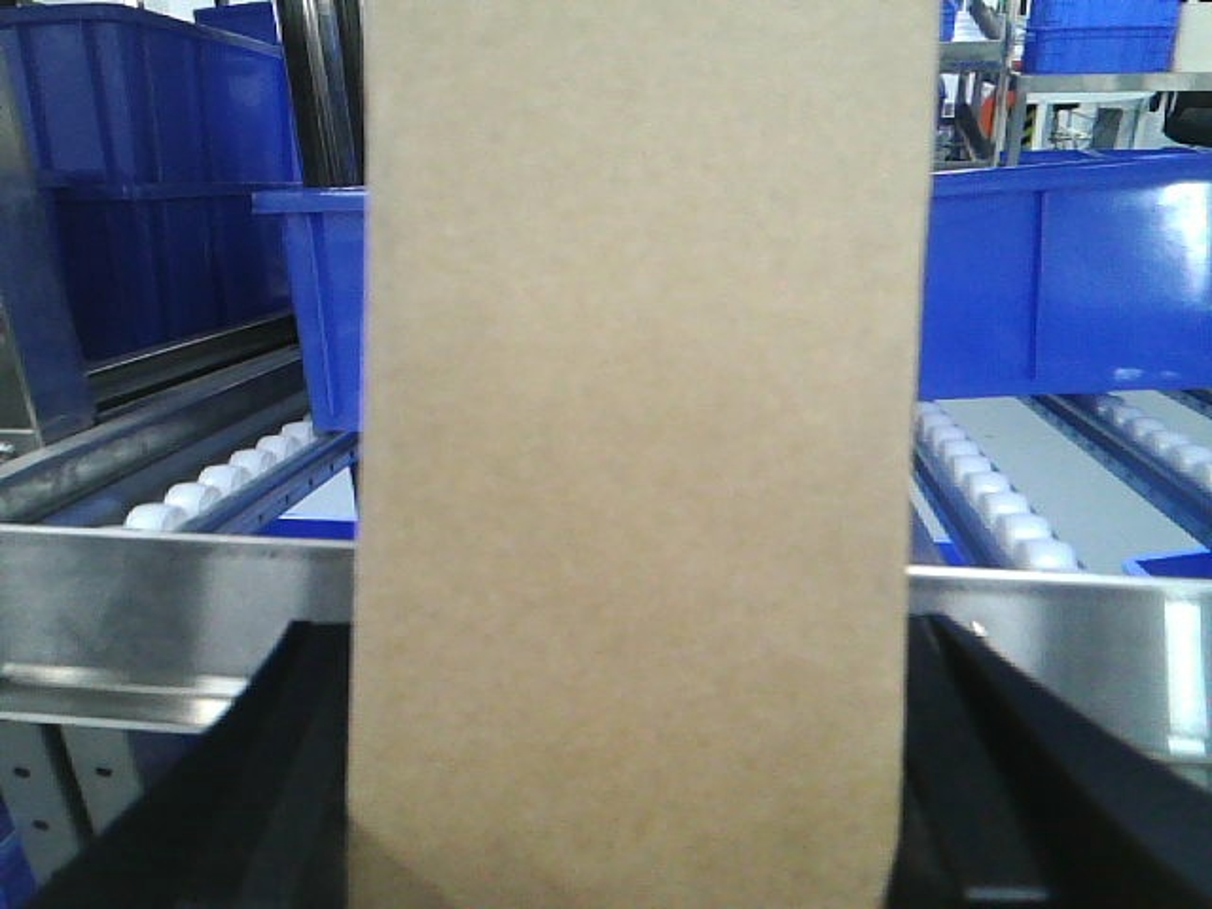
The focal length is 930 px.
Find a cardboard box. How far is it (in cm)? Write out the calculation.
Location: (644, 379)
Endpoints: (362, 449), (909, 459)
Size in pixels = sqrt((909 - 362)^2 + (459 - 449)^2) = 547 px
Physical size ≈ 4.8 cm
Distance from the camera = focal length * physical size / size in pixels = 930 * 4.8 / 547 = 8.2 cm
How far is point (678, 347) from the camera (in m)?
0.080
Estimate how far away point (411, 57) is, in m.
0.080
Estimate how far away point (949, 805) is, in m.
0.079
